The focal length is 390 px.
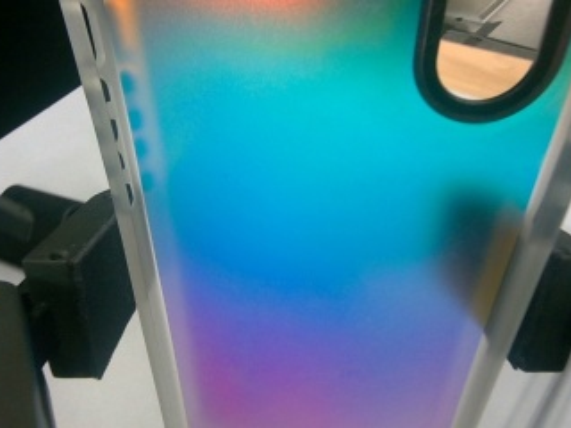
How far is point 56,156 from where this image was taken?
1.389 feet

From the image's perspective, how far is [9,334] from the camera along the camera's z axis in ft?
0.195

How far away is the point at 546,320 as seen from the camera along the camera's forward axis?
0.082 meters

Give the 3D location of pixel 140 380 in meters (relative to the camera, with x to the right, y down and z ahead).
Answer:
(-0.099, 0.113, 0.258)

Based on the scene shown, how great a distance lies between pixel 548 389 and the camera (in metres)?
0.214

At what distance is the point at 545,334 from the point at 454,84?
0.380m

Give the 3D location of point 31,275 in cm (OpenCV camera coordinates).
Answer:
(-4.8, 1.2, 7.0)

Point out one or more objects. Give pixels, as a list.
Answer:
- case (316, 222)

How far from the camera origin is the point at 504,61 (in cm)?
41.4

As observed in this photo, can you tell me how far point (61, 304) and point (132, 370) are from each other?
221mm

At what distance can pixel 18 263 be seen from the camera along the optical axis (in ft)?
1.088

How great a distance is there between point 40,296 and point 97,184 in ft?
1.135

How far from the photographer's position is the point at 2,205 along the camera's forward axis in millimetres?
257

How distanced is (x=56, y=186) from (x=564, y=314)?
0.434 metres

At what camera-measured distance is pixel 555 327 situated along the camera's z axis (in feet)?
0.271
